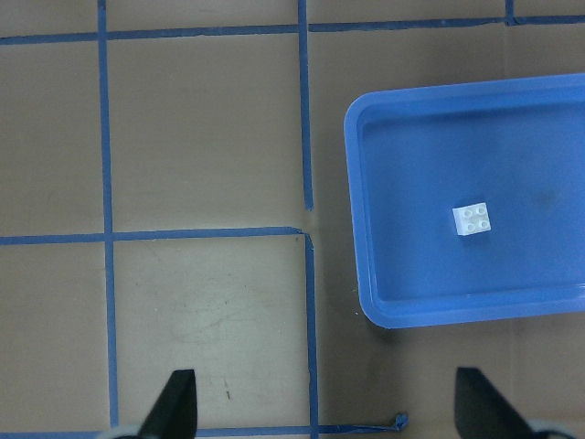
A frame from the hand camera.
**Question:** For this image, determine the depth of the surface at (432, 289). (in inches) No need to be exact.
**Answer:** Somewhere near 20 inches.

**Question:** Need the farther of the surface at (77, 217) and the surface at (477, 422) from the camera.
**Answer:** The surface at (77, 217) sits farther back.

**Question:** What's the distance to the surface at (209, 256) from the camera position (inches)? No need to be exact.
**Answer:** 20 inches or so.

